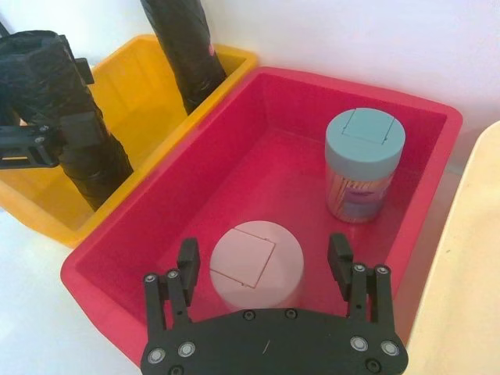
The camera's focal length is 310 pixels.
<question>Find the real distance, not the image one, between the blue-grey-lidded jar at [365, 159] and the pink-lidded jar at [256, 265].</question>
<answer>9.3 cm</answer>
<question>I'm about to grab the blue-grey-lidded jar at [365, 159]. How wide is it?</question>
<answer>4.5 cm</answer>
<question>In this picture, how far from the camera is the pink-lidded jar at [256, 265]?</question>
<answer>15.6 cm</answer>
